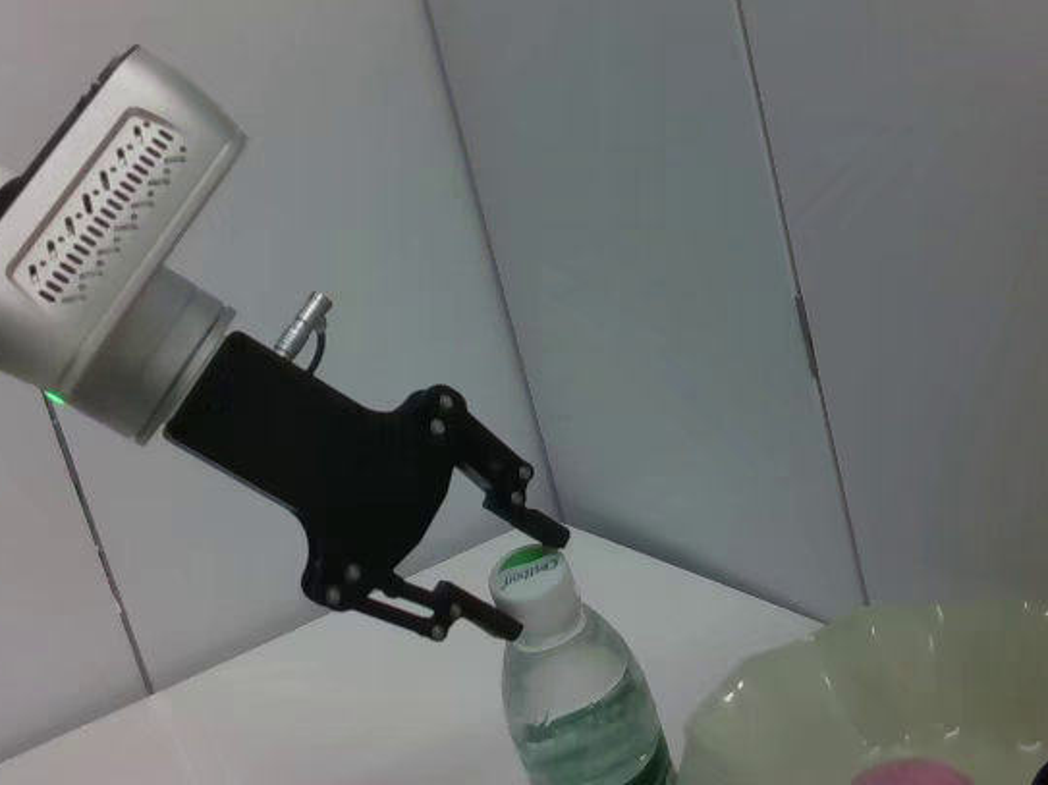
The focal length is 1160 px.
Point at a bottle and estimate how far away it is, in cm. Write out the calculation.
Pixel: (578, 706)
Endpoints: (504, 693), (632, 655)
Apparent size = √((632 − 504)² + (693 − 655)²) = 134 px
Physical size ≈ 5.8 cm
Distance = focal length × physical size / apparent size = 1160 × 5.8 / 134 = 50.2 cm
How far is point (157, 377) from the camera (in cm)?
40.5
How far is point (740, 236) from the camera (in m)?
0.656
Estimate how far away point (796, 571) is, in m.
0.719
